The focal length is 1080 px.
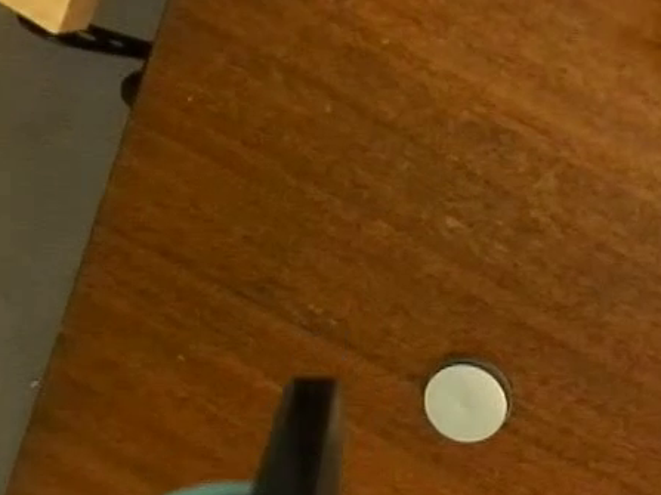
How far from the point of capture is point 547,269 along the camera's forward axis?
509 millimetres

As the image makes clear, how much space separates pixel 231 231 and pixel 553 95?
17.7cm

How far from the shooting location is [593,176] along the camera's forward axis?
491 mm

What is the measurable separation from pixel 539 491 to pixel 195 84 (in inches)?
10.46

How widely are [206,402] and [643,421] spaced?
0.23 meters

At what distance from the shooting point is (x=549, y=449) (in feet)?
1.75

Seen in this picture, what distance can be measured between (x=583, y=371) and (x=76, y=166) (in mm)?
1125

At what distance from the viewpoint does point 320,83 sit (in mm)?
523

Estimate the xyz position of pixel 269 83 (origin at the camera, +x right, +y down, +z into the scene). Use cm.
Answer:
(-2.8, -7.8, 53.1)

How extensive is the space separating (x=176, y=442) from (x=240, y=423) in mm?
42

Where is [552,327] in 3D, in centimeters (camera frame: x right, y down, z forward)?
(10.7, 3.9, 51.5)

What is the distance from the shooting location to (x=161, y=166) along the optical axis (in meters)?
0.56

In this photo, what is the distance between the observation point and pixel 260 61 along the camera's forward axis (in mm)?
530

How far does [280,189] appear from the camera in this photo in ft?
1.78

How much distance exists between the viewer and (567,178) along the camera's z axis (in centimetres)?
49.5

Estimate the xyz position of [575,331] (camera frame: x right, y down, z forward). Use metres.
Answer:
(0.118, 0.041, 0.512)

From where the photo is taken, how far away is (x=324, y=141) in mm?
529
